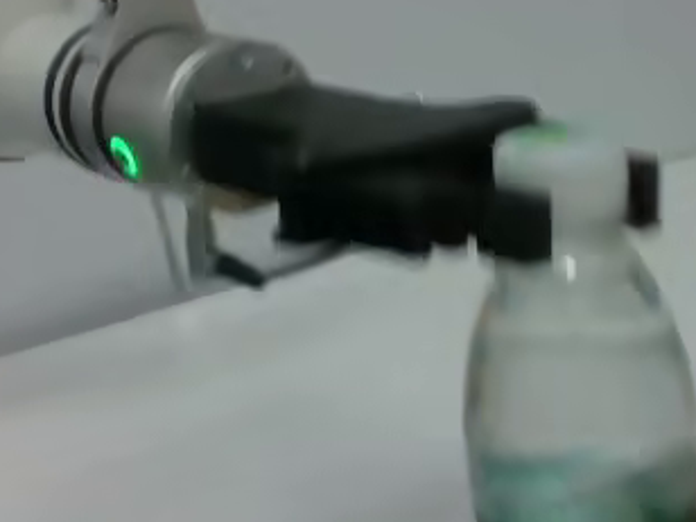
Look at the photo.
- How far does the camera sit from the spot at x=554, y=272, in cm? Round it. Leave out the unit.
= 38
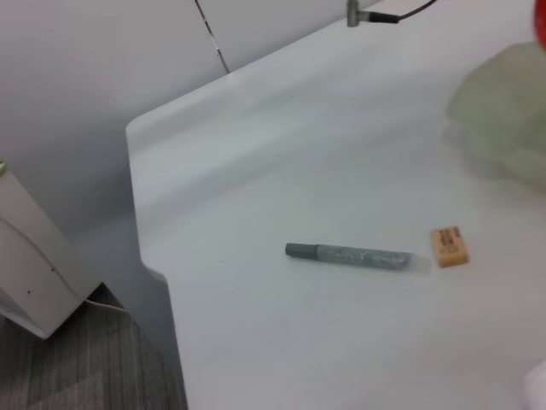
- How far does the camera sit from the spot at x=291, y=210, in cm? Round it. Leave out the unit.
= 53
